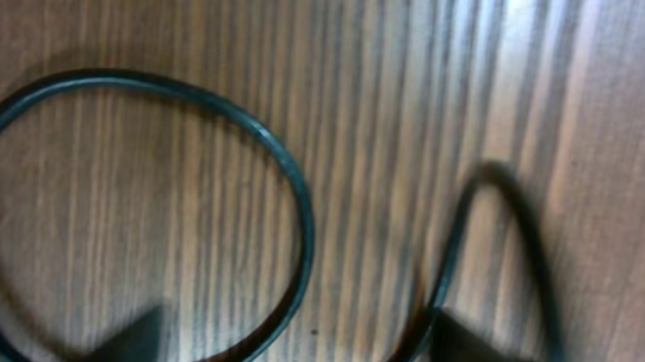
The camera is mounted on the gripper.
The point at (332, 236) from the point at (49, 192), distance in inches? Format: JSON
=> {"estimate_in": 4}
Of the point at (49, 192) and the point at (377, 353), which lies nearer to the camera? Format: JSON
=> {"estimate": "point at (49, 192)"}
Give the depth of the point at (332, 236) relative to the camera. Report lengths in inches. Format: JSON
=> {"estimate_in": 6}
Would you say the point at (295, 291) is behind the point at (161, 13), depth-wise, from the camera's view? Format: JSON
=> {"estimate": true}
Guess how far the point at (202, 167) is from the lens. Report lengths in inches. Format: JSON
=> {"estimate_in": 5}
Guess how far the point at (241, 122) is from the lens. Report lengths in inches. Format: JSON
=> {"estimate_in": 5}
